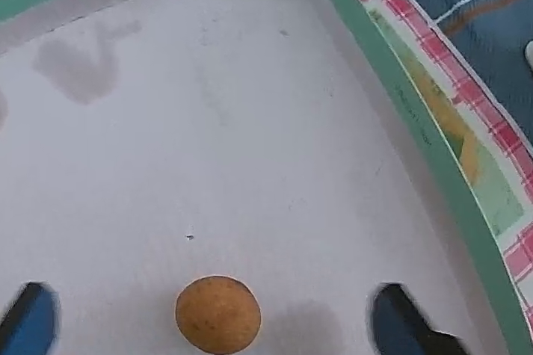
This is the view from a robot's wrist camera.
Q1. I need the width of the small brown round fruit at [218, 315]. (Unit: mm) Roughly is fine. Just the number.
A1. 26

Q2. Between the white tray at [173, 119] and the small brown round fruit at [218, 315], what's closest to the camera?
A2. small brown round fruit

